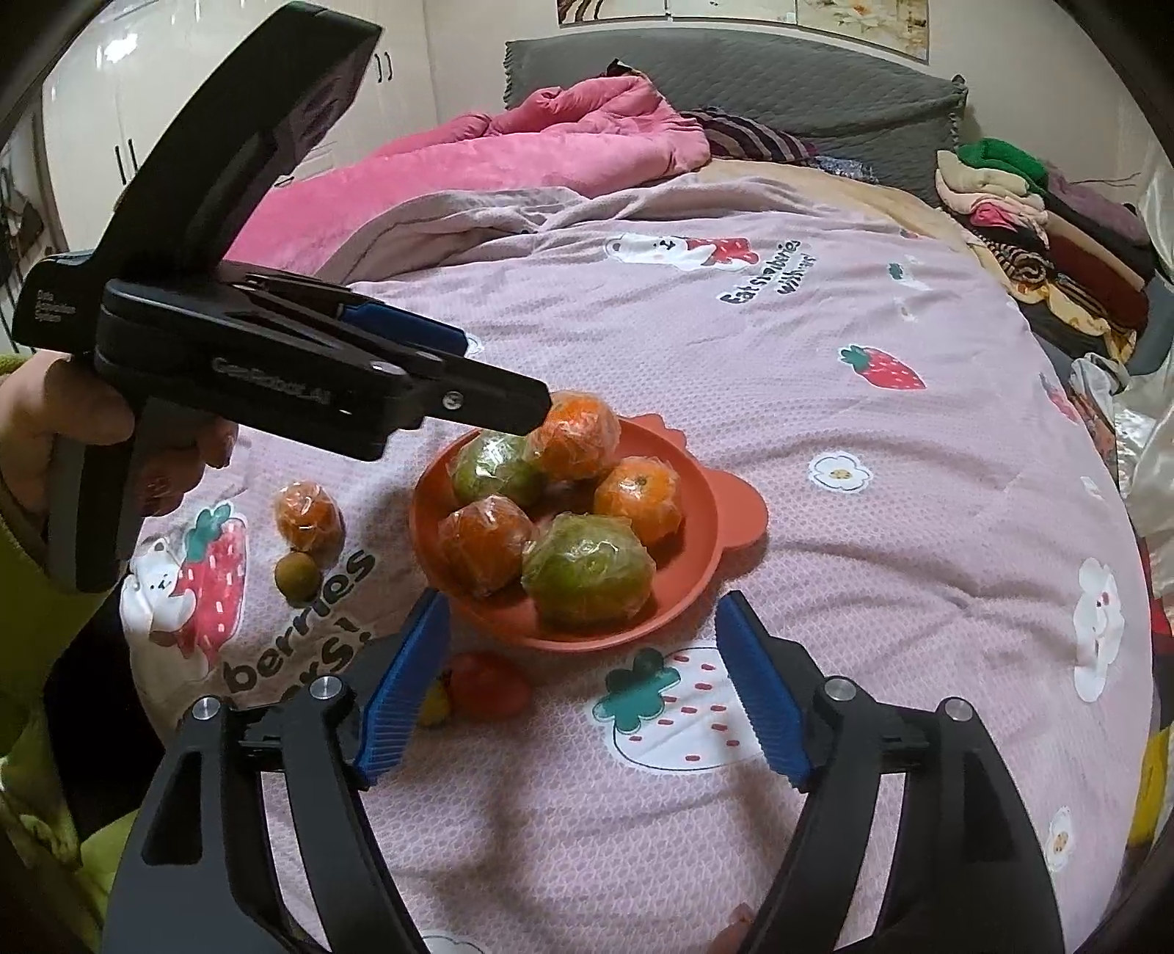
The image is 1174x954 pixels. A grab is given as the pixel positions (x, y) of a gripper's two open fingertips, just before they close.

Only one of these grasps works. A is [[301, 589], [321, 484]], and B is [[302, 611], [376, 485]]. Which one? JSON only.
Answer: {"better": "A", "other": "misses"}

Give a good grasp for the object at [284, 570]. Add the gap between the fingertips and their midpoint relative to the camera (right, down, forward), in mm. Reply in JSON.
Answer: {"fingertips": [[269, 520], [335, 543]], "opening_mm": 60, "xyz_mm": [-157, 26, 214]}

